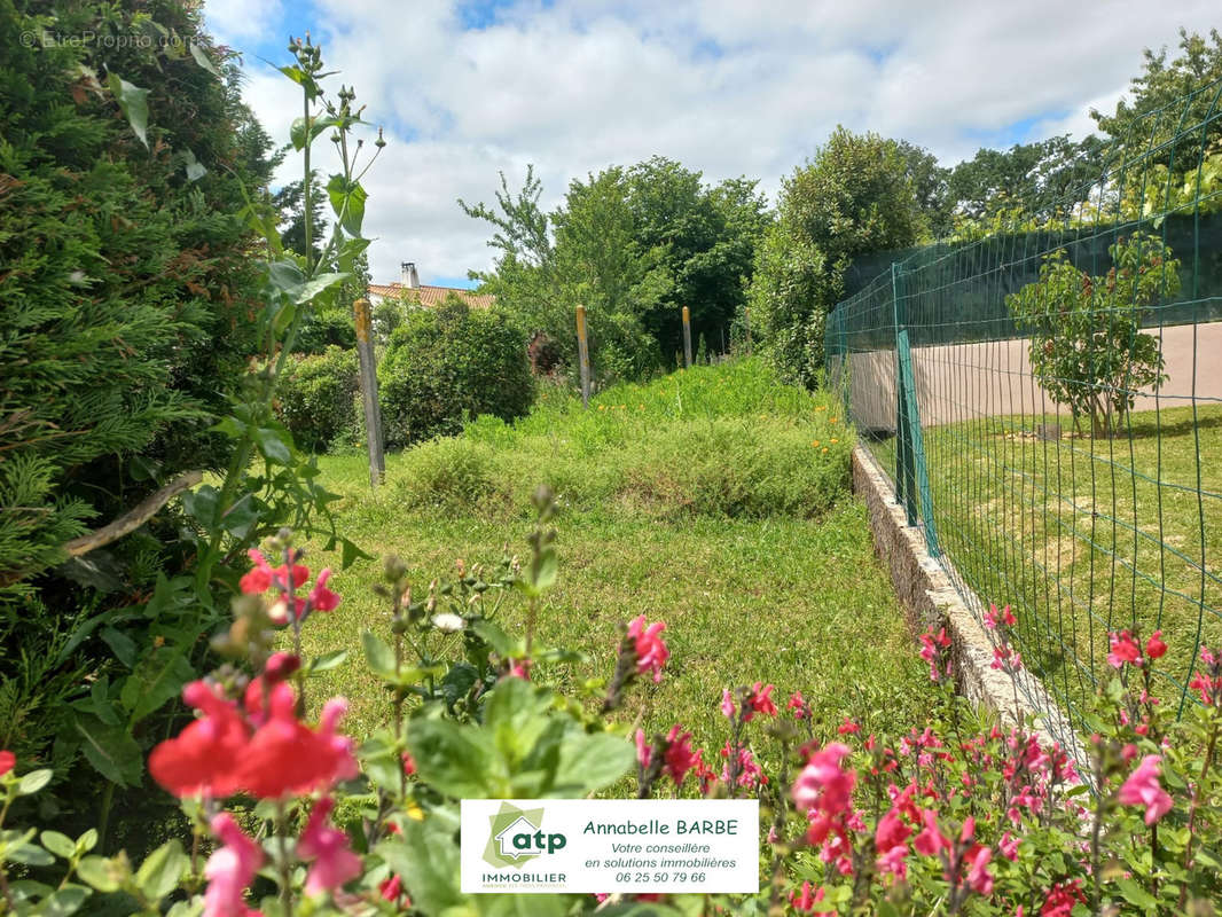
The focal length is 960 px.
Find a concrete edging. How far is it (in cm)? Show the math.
Position in the image: (950, 610)
Edges: (853, 449), (1078, 759)
Size in pixels = sqrt((1078 - 853)^2 + (759 - 449)^2) = 383 px
True size: about 199.4 cm
Distance = focal length * true size / size in pixels = 960 * 199.4 / 383 = 499.8 cm
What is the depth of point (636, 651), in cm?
248.1
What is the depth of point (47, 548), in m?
3.004
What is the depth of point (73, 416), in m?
3.155
